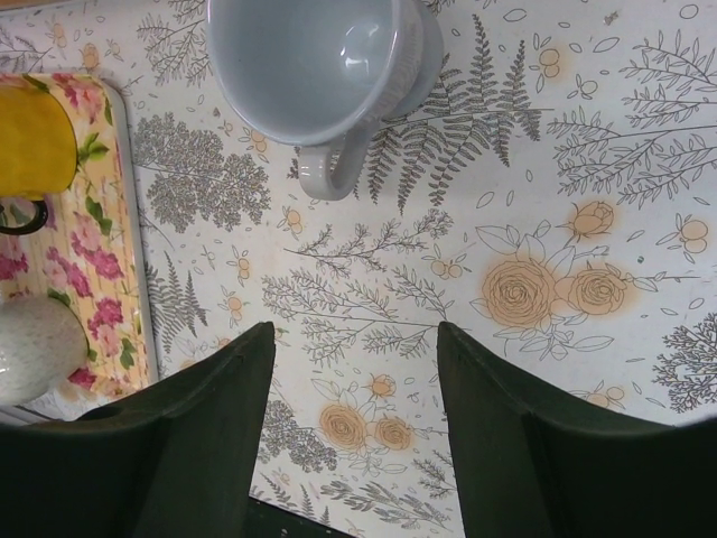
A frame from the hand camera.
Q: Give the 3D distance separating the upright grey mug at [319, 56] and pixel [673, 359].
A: 0.246 m
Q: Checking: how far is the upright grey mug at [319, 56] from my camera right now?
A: 0.232 m
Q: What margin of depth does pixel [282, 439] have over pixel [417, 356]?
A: 0.078 m
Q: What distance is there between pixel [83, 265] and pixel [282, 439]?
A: 0.247 m
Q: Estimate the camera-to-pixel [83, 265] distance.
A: 0.409 m
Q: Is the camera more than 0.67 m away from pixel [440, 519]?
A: nope
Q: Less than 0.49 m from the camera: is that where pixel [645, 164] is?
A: yep
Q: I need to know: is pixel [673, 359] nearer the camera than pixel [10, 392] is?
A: yep
